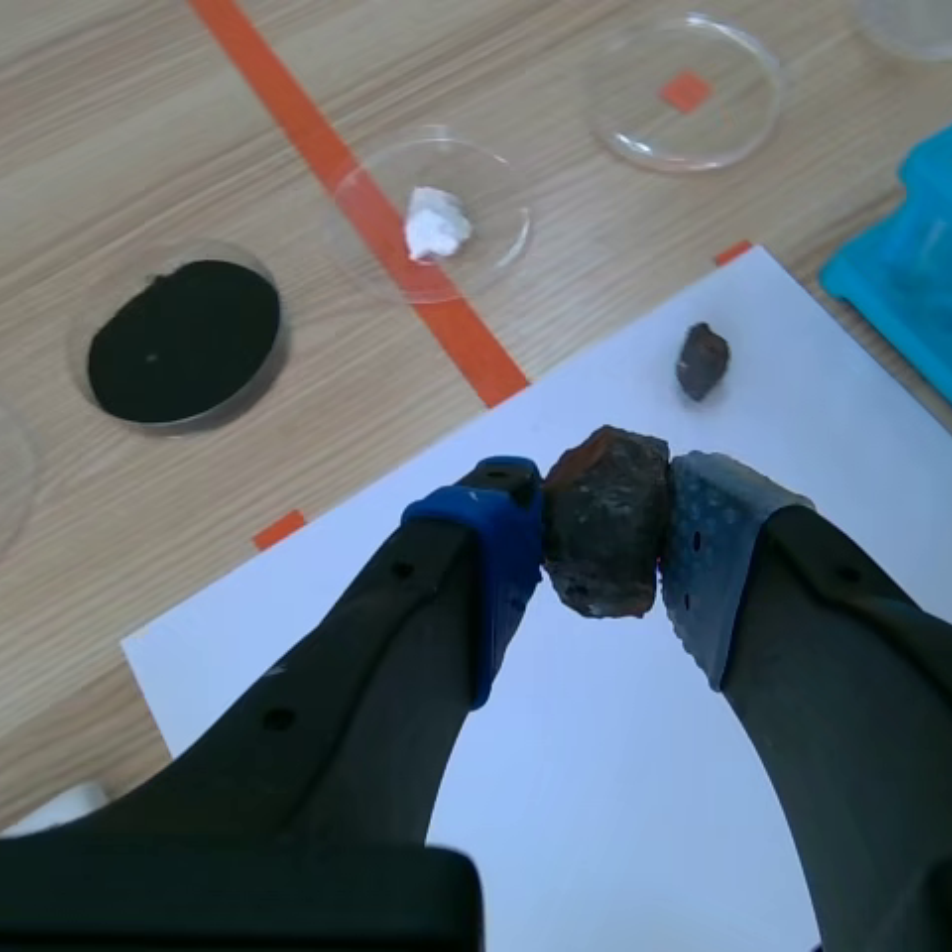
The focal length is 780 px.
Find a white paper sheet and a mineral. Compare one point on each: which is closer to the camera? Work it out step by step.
White paper sheet: at (605, 794), depth ≈ 25.5 cm
Mineral: at (609, 508), depth ≈ 13.4 cm
Depths: 13.4 < 25.5
Answer: mineral
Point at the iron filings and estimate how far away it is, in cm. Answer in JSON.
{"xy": [181, 346], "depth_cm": 32.2}
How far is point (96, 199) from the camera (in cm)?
35.8
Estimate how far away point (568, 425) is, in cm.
30.4
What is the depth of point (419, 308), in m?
0.328
